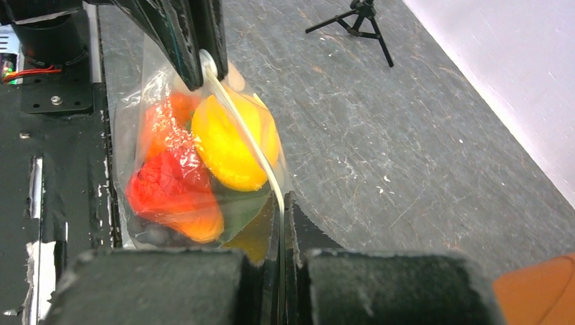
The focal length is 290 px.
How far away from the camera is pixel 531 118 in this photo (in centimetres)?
57.4

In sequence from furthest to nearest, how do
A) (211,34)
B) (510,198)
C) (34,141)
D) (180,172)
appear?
1. (510,198)
2. (34,141)
3. (180,172)
4. (211,34)

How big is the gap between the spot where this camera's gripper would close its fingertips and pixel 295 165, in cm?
25.5

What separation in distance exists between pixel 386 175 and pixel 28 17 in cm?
46.6

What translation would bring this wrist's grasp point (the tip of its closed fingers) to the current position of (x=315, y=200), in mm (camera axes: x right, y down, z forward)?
(40, 31, 233)

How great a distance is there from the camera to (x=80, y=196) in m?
0.307

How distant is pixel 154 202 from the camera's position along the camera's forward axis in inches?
7.78

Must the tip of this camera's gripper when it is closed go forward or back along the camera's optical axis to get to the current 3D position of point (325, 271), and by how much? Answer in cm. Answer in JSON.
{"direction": "back", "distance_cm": 11.7}

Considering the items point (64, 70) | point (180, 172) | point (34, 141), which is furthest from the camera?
point (64, 70)

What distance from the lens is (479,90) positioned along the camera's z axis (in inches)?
25.09

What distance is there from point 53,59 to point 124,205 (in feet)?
0.714

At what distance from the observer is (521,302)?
0.302m

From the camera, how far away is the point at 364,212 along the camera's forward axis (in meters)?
0.393

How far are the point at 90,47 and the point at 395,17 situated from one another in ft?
2.124

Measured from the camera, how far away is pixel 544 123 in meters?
0.558

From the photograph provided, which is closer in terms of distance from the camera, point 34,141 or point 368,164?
point 34,141

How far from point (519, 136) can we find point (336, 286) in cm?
72.6

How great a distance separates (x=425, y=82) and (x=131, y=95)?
21.14 inches

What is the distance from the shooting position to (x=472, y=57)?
660mm

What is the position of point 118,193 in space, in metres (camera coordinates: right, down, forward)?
(-0.184, 0.034, 0.320)

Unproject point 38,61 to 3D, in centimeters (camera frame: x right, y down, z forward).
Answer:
(-30.7, -12.6, 36.1)

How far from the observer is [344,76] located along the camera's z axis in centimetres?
53.4

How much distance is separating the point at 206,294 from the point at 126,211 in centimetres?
31.9

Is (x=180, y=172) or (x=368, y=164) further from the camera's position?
(x=368, y=164)

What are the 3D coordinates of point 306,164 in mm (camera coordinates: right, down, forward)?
(28, 2, 408)

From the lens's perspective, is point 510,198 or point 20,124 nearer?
point 20,124

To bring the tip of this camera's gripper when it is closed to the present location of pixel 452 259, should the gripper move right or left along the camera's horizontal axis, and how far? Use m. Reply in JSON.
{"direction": "right", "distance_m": 0.021}
